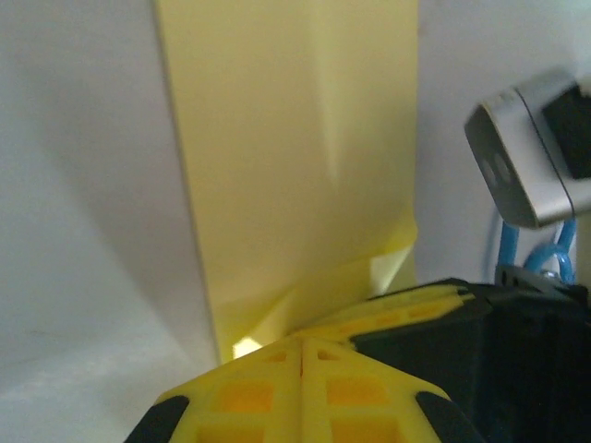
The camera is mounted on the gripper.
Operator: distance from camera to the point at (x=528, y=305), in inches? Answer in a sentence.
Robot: The camera sees the point at (x=528, y=305) at a depth of 3.7 inches.
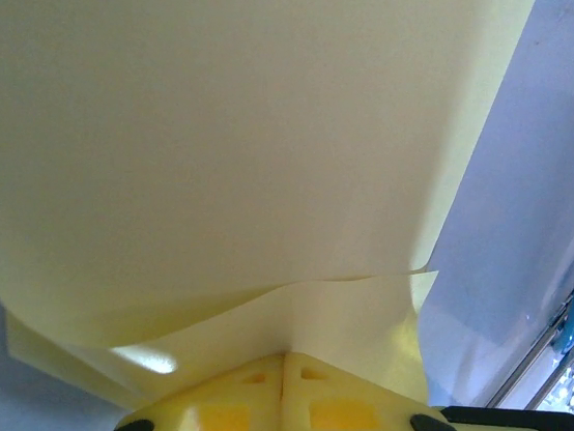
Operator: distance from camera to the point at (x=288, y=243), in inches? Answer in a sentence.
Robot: The camera sees the point at (x=288, y=243) at a depth of 3.0 inches.
